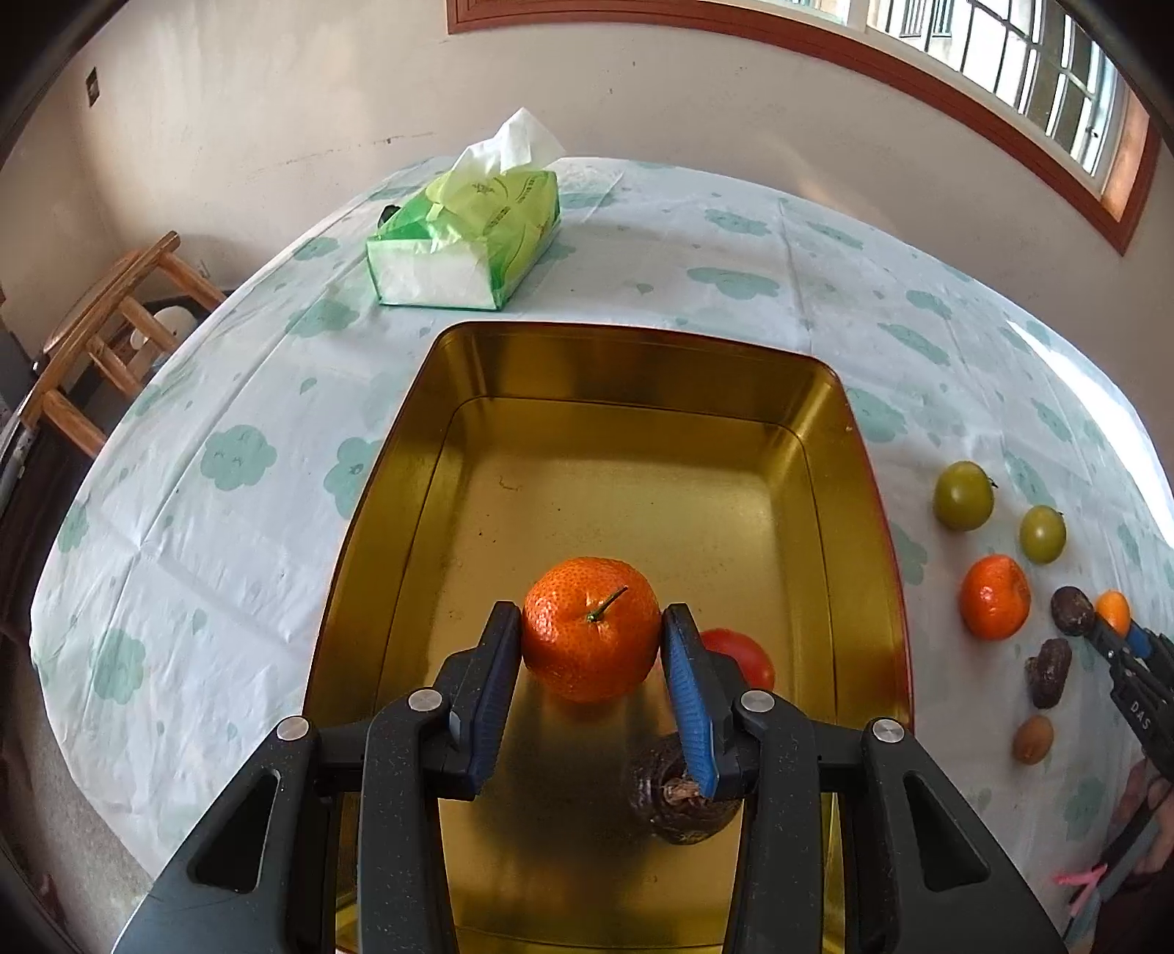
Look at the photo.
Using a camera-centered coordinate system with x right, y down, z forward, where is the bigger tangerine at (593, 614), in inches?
0.0, 1.1, 4.1

